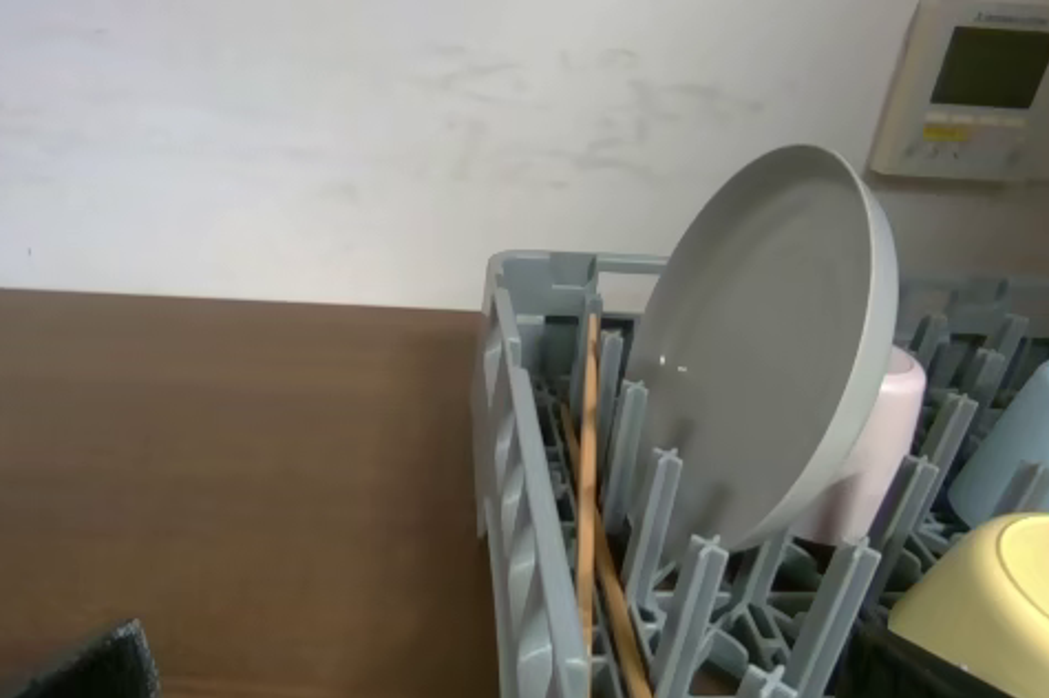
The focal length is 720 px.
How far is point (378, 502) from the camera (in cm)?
39.2
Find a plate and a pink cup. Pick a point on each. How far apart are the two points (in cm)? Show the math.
Plate: at (760, 350), depth ≈ 32.0 cm
Pink cup: at (835, 520), depth ≈ 33.8 cm
Gap in the image plane ≈ 9.0 cm
Depth gap = 33.8 − 32.0 = 1.8 cm
Straight-line distance = √(gap in the image plane² + depth gap²) = √(9.0² + 1.8²) = 9.2 cm
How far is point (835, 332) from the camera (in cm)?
26.6
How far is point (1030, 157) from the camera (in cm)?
55.7
